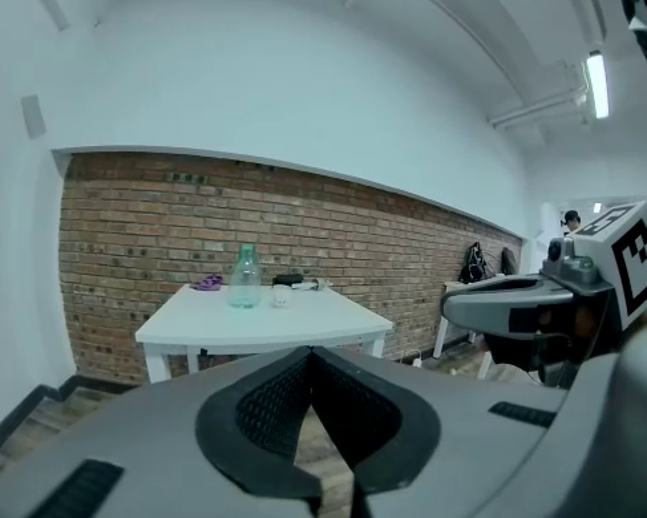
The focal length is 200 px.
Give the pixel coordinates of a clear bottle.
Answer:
(246,279)

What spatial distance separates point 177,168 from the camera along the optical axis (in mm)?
833

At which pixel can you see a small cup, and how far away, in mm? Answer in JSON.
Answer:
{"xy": [278, 300], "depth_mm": 715}

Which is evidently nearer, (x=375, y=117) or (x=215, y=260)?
(x=215, y=260)

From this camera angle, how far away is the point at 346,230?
1.28m

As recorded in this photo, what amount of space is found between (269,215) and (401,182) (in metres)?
0.90

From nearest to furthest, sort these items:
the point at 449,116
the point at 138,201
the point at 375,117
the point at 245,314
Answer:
the point at 245,314 → the point at 138,201 → the point at 375,117 → the point at 449,116

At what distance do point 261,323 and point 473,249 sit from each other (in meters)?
2.19

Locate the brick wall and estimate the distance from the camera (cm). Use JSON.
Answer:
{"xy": [149, 230], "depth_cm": 80.8}

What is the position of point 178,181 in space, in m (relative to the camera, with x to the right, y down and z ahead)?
(-0.746, -0.402, 0.845)

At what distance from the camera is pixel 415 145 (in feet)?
4.27

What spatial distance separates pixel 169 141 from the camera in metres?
0.70

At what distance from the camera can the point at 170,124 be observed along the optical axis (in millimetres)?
683

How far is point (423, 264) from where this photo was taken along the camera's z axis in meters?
1.62

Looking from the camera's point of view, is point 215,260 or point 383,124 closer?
point 215,260

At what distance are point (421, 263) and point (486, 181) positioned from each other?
1350 millimetres

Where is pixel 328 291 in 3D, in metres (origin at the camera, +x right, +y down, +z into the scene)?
(0.030, 0.178, 1.089)

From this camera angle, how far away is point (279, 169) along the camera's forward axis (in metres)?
1.06

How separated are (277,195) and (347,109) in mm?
698

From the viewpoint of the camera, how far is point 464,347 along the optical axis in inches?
77.06
